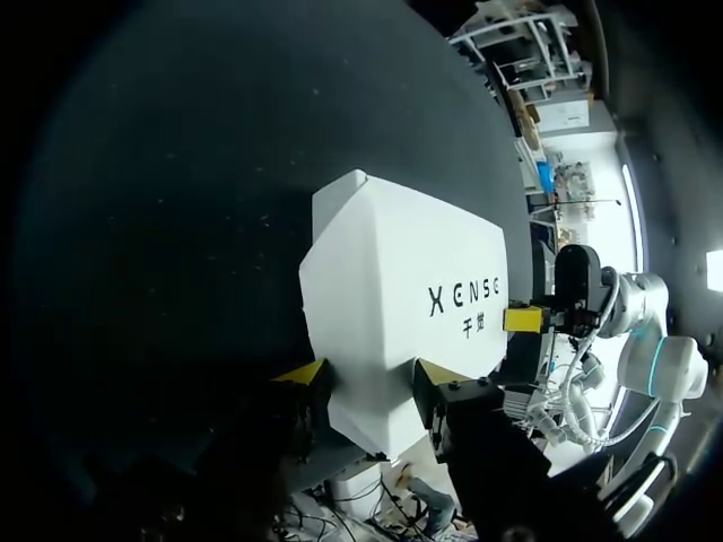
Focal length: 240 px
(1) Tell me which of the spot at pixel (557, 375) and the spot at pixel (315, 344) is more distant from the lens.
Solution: the spot at pixel (557, 375)
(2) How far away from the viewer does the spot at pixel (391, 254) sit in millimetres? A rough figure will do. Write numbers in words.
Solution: one hundred seven millimetres
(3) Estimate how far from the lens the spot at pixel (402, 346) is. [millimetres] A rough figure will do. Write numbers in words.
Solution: one hundred twelve millimetres
